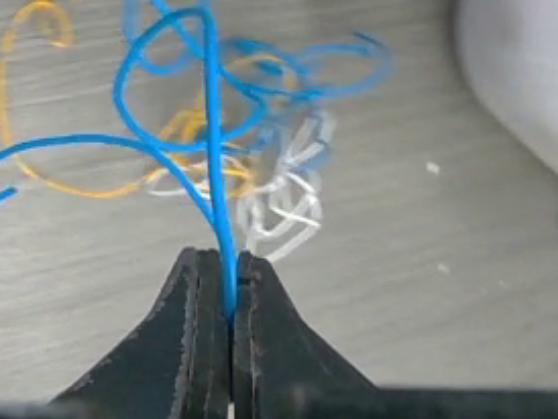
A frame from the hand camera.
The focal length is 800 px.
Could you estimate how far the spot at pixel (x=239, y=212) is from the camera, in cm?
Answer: 40.5 centimeters
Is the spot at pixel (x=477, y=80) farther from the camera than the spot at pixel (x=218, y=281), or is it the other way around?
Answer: The spot at pixel (x=477, y=80)
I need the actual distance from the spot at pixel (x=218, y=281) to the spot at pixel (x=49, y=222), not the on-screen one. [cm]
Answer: 25.9 centimeters
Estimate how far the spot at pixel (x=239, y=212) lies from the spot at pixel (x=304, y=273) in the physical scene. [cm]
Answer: 5.4 centimeters
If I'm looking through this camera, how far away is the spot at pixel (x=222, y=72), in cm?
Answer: 38.0 centimeters
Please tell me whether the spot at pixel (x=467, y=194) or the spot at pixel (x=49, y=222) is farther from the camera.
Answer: The spot at pixel (x=467, y=194)
